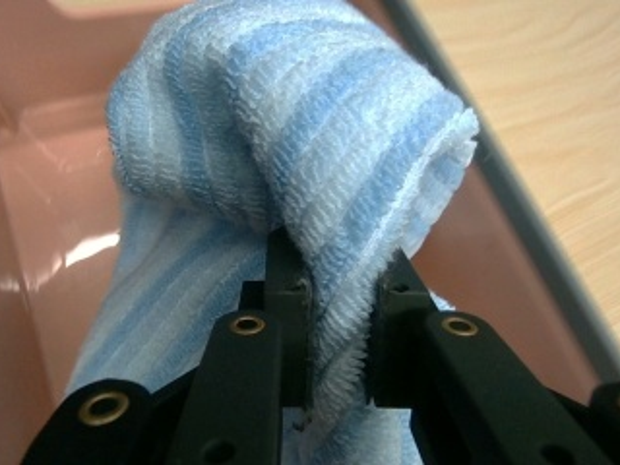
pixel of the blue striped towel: <297, 154>
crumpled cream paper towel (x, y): not in this picture
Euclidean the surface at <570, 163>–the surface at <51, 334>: 339 mm
